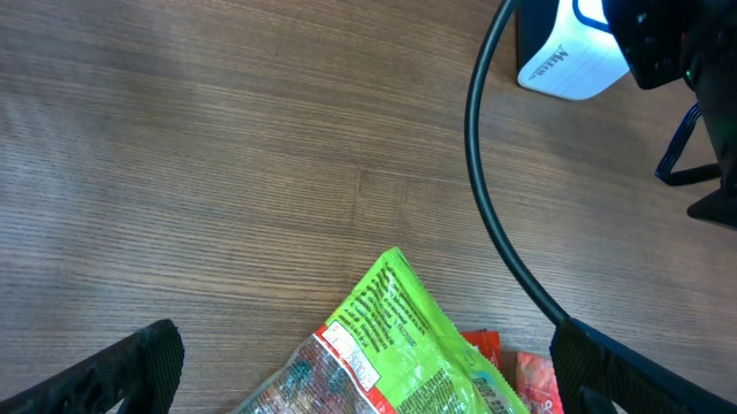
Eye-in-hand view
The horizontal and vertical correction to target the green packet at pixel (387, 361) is 0.5 inches to the right and 4.4 inches down.
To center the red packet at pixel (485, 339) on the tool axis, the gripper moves 3.3 inches to the right and 5.2 inches down.
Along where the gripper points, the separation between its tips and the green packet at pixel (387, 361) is 3.6 inches.
